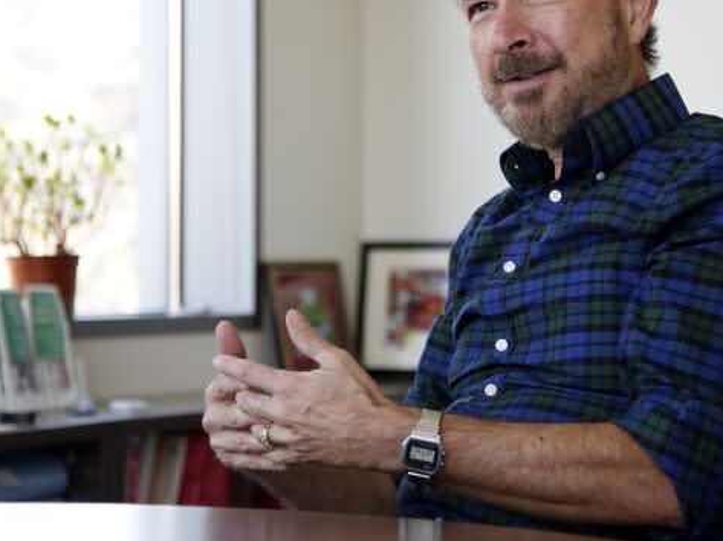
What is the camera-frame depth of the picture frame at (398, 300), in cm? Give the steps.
Opposite edges: (407, 242), (400, 375)
Physical size parallel to the image plane ≈ 39.3 cm
Size in pixels = √((407 - 400)² + (375 - 242)²) = 133 px
Focal length ≈ 1470 px
Depth = focal length · physical size / size in pixels = 1470 · 39.3 / 133 = 434.4 cm
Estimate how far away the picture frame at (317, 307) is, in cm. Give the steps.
Opposite edges: (306, 261), (306, 369)
Physical size parallel to the image plane ≈ 30.9 cm
Size in pixels = 369 - 261 = 108 px
Depth = focal length · physical size / size in pixels = 1470 · 30.9 / 108 = 420.6 cm
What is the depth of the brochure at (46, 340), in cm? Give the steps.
Opposite edges: (41, 284), (62, 410)
Physical size parallel to the image plane ≈ 27.1 cm
Size in pixels = √((62 - 41)² + (410 - 284)²) = 128 px
Depth = focal length · physical size / size in pixels = 1470 · 27.1 / 128 = 311.2 cm
